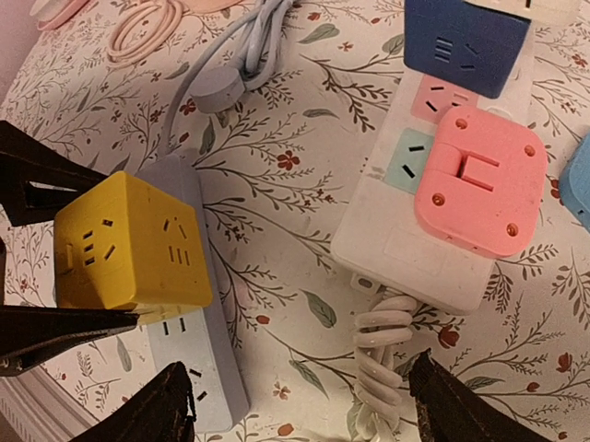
In a horizontally flipped copy of this photo, which side would the white power strip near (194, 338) be on compared with the blue cube near (462, 43), left or right?

right

Does a push to the right in the image carry the white power strip away from or toward the blue cube near (462, 43)?

toward

